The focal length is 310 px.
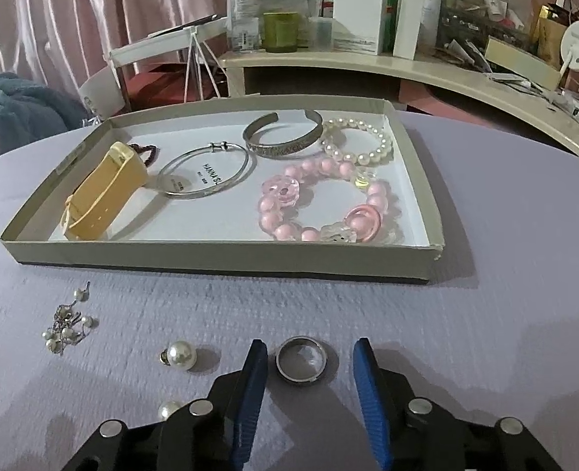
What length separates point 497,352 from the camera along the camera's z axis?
0.376ft

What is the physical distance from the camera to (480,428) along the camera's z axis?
0.201 ft

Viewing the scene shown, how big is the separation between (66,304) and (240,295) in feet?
0.369

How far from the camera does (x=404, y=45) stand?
22.59 inches

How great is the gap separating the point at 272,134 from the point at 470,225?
0.579 ft

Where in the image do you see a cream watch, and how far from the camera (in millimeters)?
(109, 191), 177 millimeters

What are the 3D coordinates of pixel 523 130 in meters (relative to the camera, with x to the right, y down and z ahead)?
(0.451, -0.226, 0.456)

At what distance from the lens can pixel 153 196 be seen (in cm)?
21.2

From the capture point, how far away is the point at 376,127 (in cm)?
25.7

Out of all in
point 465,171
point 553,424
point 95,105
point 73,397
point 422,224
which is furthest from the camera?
point 95,105

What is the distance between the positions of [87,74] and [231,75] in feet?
2.364

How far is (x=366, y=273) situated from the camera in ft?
0.468

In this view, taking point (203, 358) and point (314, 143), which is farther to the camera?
point (314, 143)

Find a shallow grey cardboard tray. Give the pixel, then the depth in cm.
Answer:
(222, 259), 14.5 cm

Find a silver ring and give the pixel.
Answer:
[302, 359]

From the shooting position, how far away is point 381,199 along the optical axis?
17.9 cm

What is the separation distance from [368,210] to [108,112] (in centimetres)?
65.1

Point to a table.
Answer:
(513,327)

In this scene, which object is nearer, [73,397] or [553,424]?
[553,424]

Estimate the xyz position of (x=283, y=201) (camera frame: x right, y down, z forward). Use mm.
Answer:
(-4, -21, 189)

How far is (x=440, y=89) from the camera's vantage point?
0.540 metres
